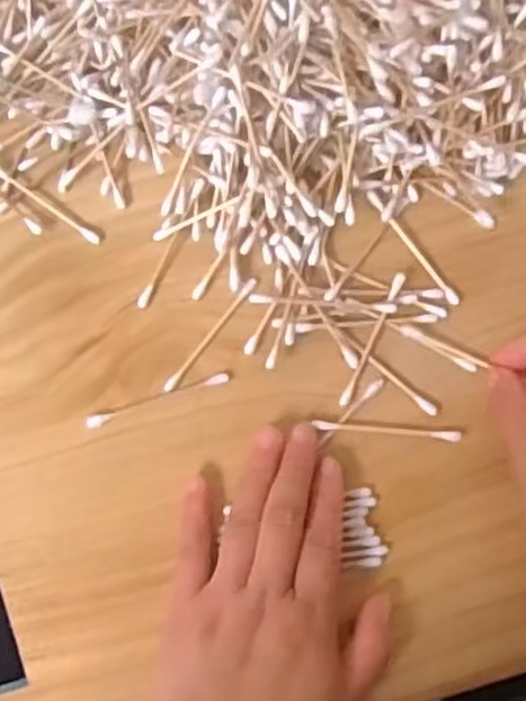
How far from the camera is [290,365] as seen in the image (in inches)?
15.51

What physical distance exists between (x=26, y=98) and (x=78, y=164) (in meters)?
0.044

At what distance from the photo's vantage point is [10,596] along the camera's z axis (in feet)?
1.176

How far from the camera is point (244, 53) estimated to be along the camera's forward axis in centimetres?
37.8

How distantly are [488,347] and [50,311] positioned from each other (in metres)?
0.220

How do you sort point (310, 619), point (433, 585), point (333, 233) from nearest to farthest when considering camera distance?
point (310, 619) → point (433, 585) → point (333, 233)

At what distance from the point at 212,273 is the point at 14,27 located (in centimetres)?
17.1

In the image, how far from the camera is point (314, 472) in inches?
14.55

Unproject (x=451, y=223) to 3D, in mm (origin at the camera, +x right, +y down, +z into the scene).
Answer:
(95, -64, 421)

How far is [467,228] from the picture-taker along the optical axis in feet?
1.382

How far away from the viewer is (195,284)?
398 mm

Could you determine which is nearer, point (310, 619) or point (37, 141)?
point (310, 619)

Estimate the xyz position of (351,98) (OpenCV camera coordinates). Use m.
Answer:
(0.041, -0.119, 0.390)

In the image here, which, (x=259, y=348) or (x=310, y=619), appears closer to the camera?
(x=310, y=619)

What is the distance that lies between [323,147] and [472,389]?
0.466 feet

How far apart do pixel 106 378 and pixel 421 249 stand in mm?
174

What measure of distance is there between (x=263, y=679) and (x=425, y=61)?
288 mm

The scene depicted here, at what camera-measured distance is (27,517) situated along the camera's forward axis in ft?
1.207

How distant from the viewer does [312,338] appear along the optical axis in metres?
0.394

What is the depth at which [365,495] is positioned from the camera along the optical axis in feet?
1.245

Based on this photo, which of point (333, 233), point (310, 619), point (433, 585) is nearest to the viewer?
point (310, 619)

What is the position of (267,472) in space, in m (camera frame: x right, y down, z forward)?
(0.002, 0.057, 0.365)

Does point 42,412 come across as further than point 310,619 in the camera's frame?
Yes
